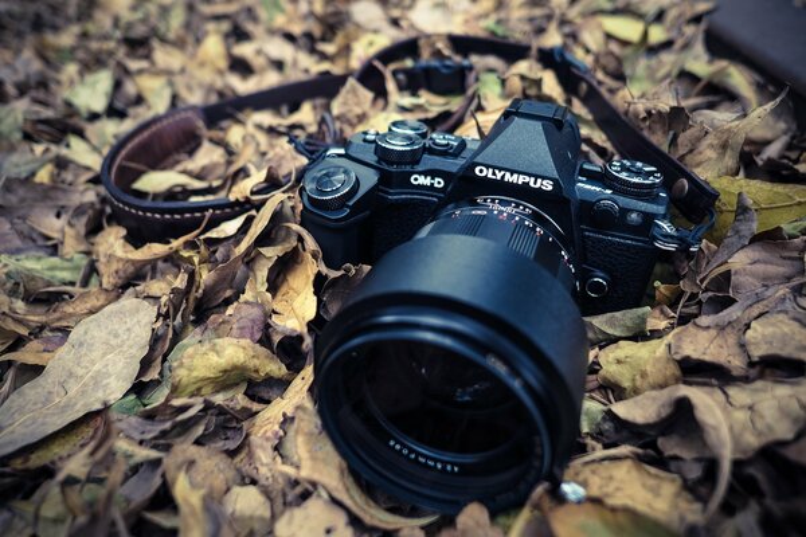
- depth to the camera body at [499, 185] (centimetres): 27.7
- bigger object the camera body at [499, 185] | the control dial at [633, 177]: camera body
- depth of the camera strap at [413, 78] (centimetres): 40.0
